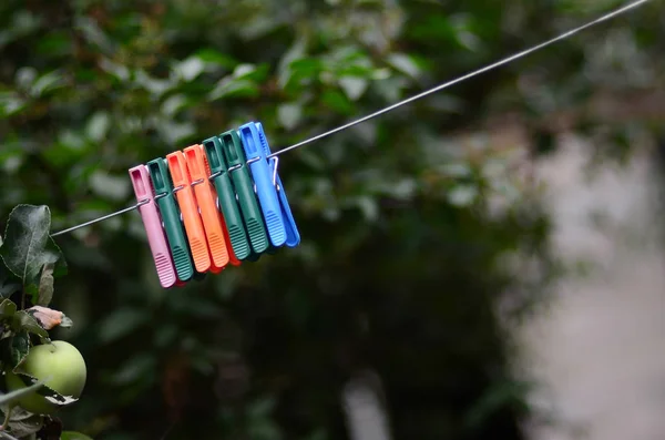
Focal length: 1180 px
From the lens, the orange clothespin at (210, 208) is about 0.669 m away.
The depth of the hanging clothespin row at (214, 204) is 0.672 m.
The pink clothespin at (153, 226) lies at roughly 0.682 m from the camera.
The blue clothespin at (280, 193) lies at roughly 0.674 m from the camera.
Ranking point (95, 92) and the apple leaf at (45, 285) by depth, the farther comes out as point (95, 92).
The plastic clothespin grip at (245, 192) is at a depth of 0.667 m.
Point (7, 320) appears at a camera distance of 0.634 m.
